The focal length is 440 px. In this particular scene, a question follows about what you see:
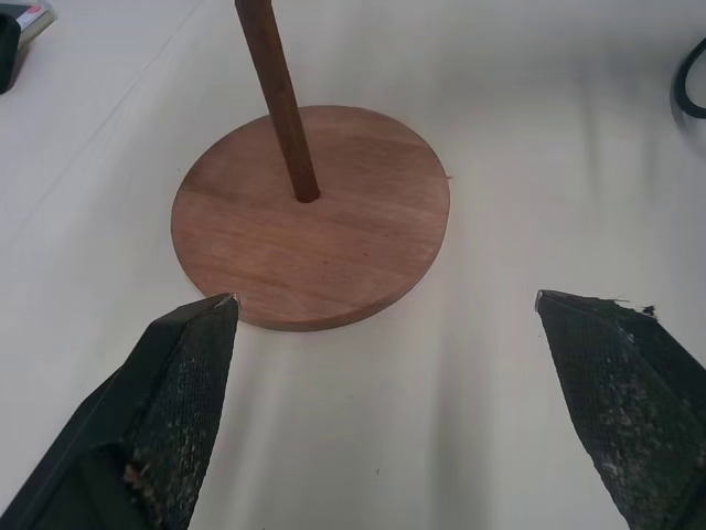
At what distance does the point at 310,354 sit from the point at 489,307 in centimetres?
8.0

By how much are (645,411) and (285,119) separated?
0.154 m

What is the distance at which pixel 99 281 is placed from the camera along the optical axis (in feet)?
0.710

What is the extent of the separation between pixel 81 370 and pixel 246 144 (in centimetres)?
14.2

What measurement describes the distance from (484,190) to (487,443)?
127 millimetres

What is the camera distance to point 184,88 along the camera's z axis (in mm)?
301

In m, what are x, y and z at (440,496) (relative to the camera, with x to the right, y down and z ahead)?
(0.031, 0.081, 0.152)

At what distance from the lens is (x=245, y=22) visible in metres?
0.145

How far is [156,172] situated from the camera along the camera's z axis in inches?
10.09

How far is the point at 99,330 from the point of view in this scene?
20.1cm

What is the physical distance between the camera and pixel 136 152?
0.268m

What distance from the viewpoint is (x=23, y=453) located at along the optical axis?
0.174m

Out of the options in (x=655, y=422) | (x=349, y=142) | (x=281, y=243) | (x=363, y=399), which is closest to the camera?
(x=655, y=422)

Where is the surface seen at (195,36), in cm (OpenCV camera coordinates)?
(-12.3, -18.0, 33.7)

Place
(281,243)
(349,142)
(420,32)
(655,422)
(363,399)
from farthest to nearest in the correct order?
(420,32) > (349,142) > (281,243) > (363,399) > (655,422)

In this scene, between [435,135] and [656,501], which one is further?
[435,135]

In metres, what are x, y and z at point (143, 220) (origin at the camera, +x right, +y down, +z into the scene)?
(-0.114, -0.026, 0.236)

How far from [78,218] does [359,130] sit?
164mm

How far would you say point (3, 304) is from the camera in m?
0.214

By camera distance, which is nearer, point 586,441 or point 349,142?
point 586,441

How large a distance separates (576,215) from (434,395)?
0.383ft

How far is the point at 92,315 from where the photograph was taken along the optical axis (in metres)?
0.206
